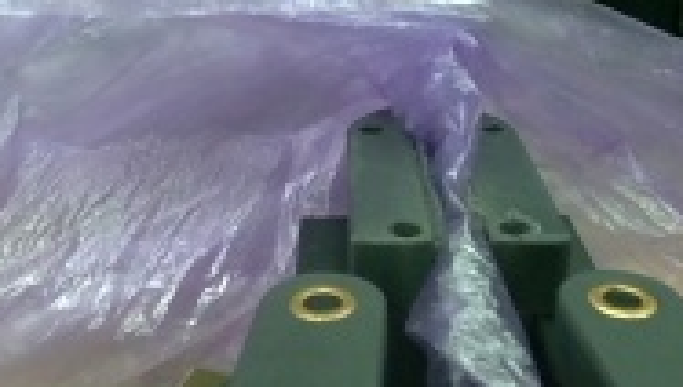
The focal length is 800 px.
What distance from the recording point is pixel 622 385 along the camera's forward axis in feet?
0.196

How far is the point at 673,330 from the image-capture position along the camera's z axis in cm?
6.5

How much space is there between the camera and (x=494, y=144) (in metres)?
0.096

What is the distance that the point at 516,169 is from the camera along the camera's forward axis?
0.297ft

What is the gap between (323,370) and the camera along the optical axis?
0.211 ft
